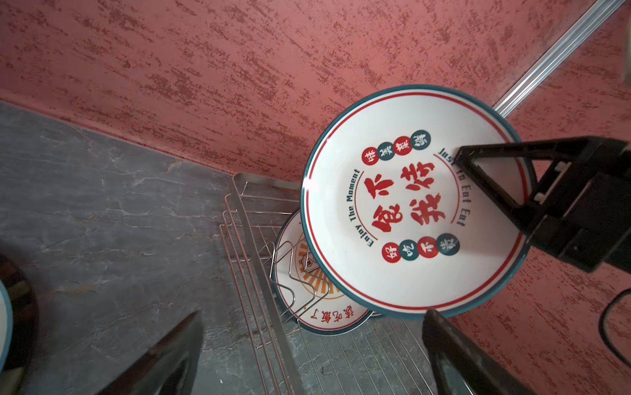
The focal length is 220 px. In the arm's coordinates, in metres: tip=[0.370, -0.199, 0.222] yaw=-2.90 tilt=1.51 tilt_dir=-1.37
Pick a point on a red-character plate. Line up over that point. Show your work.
Red-character plate: at (409, 205)
Spot straight below the gripper: below the picture
Offset right in the picture ≈ 0.094 m
Offset up in the picture ≈ 0.126 m
Picture right, in the arm's axes = (cos(yaw), sin(yaw)) = (cos(-2.90), sin(-2.90)) = (-0.971, -0.239)
Picture up, in the arm's axes = (-sin(yaw), cos(yaw)) = (0.239, -0.971)
Move = offset right · picture right + offset up · picture up = 0.094 · (-0.971, -0.239) + 0.126 · (0.239, -0.971) = (-0.061, -0.145) m
New position = tip + move = (0.370, -0.199) + (-0.061, -0.145) = (0.309, -0.344) m
Length of the move = √((-0.061)² + (-0.145)²) = 0.157 m
Lined up to begin with (within 0.02 m)? 0.157 ≥ 0.02, so no
